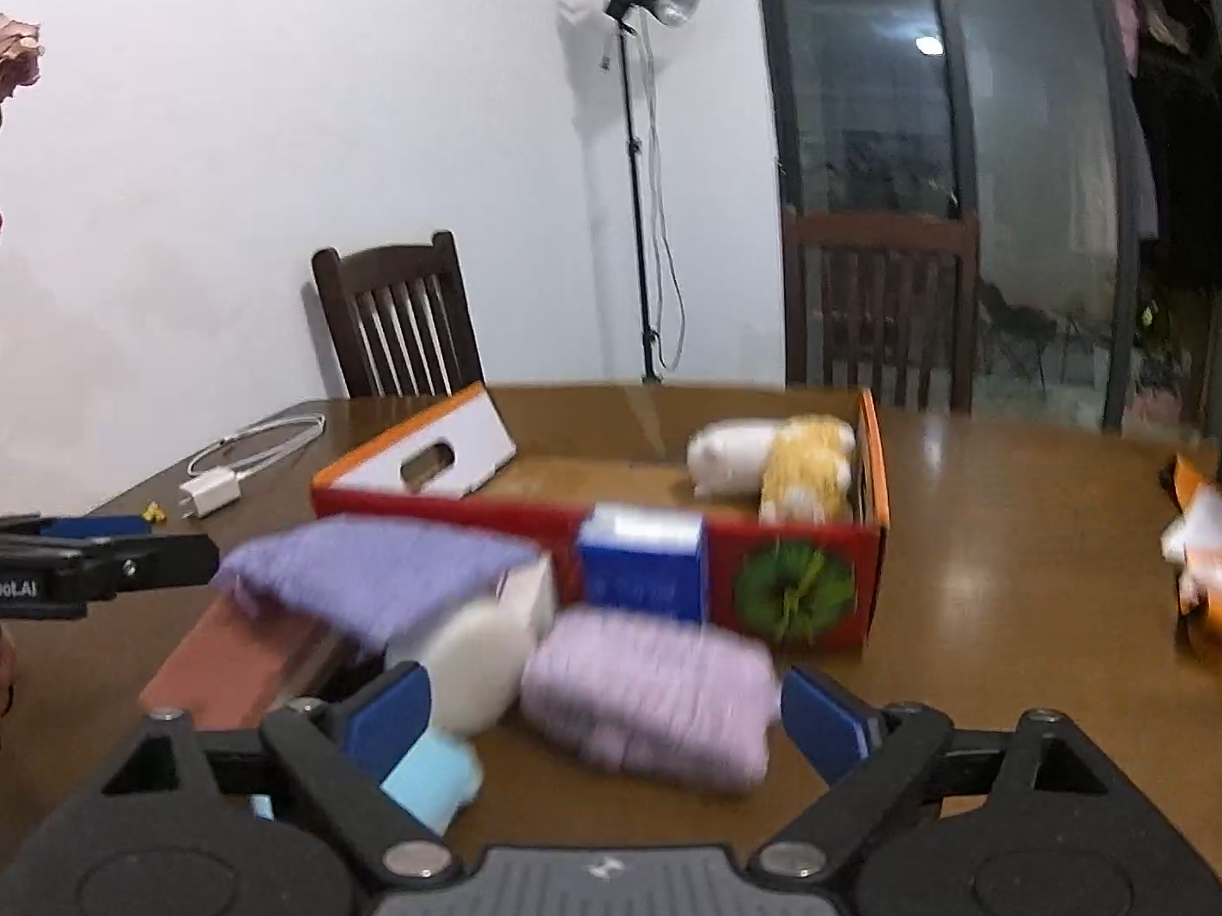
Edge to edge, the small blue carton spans 5.4 cm.
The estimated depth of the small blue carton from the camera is 26.3 cm.
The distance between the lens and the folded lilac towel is 23.5 cm.
